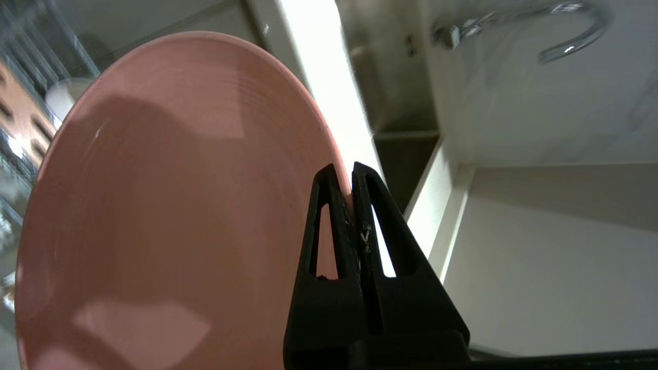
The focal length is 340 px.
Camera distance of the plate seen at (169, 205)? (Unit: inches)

I'd estimate 7.3 inches.

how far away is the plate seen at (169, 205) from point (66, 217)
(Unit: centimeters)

I'd say 5.9 centimeters.

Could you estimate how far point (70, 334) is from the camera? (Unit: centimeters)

17.7 centimeters from the camera.

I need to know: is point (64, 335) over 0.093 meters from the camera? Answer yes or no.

yes

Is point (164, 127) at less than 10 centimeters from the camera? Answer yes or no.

no

